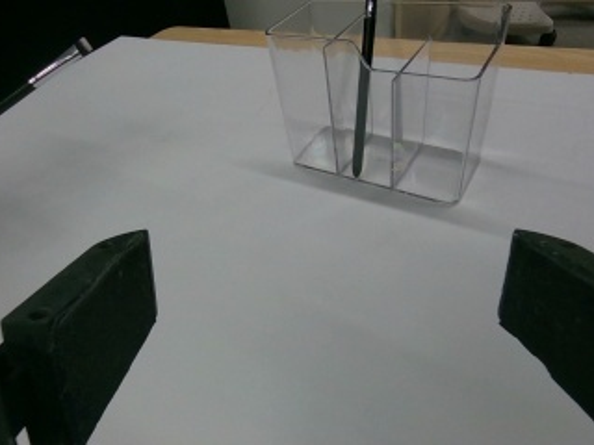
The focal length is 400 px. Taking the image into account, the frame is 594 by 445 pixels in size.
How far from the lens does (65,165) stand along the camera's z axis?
37.3cm

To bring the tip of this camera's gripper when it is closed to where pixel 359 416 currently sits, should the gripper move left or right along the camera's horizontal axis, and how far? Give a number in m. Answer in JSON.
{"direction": "right", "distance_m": 0.020}

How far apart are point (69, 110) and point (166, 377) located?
384mm

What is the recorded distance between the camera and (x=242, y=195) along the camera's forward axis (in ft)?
0.980

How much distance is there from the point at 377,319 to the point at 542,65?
34.1cm

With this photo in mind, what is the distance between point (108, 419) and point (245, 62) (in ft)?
1.315

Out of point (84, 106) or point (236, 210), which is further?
point (84, 106)

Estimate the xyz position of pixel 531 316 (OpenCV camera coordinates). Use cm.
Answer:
(5.2, 2.1, 9.0)

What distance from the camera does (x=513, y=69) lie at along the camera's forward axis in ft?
1.193

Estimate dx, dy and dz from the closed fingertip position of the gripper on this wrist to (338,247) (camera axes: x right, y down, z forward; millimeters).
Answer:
(19, 9, 137)

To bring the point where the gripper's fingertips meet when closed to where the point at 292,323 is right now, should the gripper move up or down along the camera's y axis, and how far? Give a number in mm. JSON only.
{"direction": "down", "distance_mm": 48}

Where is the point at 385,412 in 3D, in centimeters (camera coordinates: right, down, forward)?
(3.9, 8.4, 17.7)

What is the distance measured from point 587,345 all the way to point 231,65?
1.540ft

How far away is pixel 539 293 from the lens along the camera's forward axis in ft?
0.285

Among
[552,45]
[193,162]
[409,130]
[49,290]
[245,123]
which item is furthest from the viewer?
[552,45]

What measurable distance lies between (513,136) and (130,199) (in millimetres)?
296

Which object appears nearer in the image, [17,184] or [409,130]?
[409,130]

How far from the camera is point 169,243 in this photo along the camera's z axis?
275 mm

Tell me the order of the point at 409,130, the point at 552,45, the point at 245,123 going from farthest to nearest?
1. the point at 552,45
2. the point at 245,123
3. the point at 409,130

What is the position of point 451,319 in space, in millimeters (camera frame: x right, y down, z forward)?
(78, 49, 203)

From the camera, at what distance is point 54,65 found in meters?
0.286

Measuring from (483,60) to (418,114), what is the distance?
0.192ft

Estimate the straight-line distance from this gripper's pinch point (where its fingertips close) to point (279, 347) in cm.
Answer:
11.2

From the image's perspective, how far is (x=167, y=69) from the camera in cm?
49.8

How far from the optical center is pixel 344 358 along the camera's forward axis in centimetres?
19.7

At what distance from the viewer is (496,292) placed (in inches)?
8.28

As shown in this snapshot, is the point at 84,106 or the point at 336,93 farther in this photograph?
the point at 84,106
